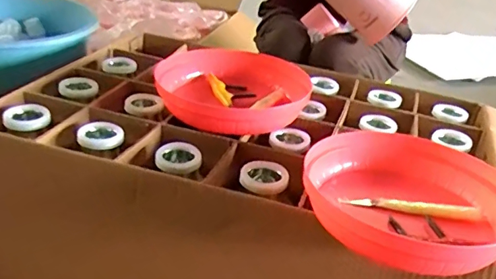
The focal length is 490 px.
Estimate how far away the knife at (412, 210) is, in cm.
56.5
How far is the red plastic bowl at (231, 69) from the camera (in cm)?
79.1
